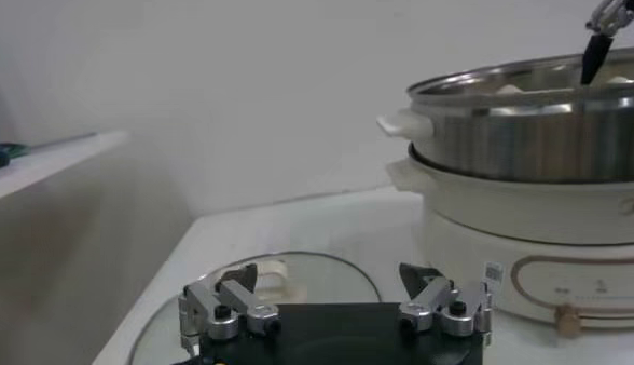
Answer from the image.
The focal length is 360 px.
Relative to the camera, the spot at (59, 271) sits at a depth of 78 centimeters.
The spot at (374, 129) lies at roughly 71 centimeters from the camera.
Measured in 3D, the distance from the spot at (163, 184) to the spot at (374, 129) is 45 centimeters.
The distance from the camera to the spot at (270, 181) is 74 centimeters.
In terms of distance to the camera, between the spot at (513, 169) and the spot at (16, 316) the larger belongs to the spot at (16, 316).
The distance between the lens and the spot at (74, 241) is 76 centimeters.
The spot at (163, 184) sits 73 centimeters from the camera.
